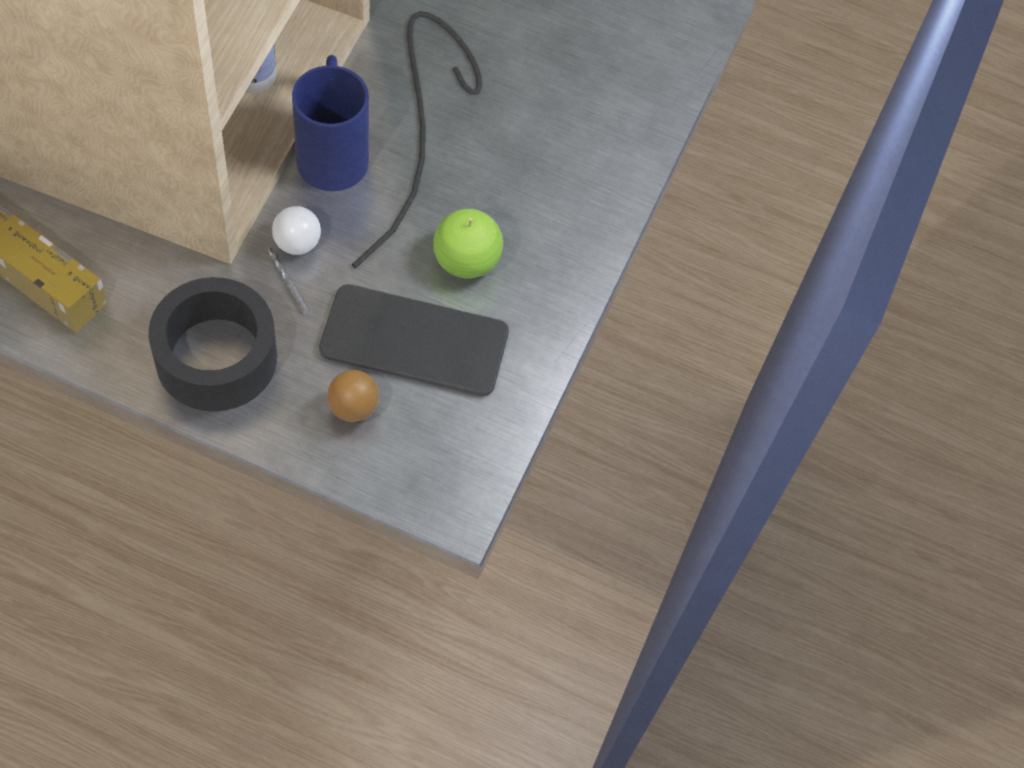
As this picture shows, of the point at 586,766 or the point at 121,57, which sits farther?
the point at 586,766

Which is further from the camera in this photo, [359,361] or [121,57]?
[359,361]

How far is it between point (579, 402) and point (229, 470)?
499mm

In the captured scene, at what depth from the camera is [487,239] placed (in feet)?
4.53

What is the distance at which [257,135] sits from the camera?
4.786 ft

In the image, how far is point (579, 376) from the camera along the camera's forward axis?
7.430ft

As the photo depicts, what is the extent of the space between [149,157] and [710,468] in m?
1.12

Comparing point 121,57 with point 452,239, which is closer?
point 121,57

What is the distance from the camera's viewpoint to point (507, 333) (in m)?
1.39

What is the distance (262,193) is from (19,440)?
882mm

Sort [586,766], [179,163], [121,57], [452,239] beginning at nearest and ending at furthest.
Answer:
1. [121,57]
2. [179,163]
3. [452,239]
4. [586,766]

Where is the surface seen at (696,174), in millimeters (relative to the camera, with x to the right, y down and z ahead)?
(286, -325, 2447)

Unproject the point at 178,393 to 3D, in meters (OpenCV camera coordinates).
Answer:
(-0.281, 0.008, 1.327)

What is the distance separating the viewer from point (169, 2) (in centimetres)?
111.4

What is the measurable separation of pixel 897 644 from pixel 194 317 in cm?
116.3

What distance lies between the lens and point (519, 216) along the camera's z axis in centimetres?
145.8

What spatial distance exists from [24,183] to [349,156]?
11.66 inches

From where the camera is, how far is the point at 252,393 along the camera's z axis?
4.394ft

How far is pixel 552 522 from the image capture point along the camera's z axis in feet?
7.07

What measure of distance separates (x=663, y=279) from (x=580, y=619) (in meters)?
0.55

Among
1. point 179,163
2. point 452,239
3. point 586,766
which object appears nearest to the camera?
point 179,163

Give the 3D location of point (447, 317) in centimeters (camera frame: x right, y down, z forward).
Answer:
(-5.7, -5.9, 139.2)

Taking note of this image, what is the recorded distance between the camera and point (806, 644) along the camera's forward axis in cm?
210.3
